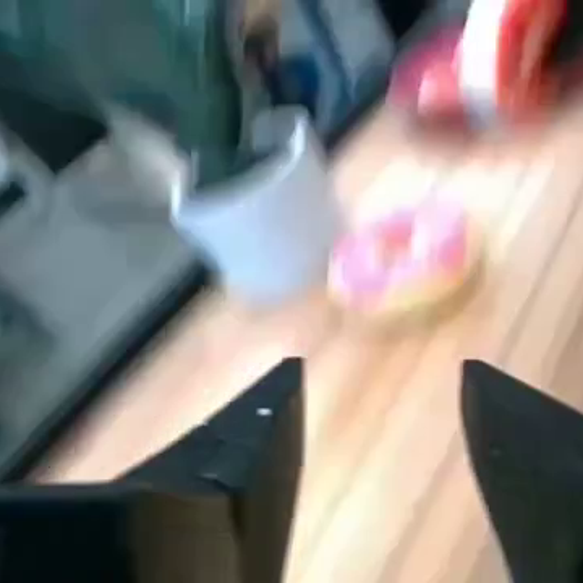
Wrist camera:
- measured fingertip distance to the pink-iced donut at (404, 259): 15.2 centimetres
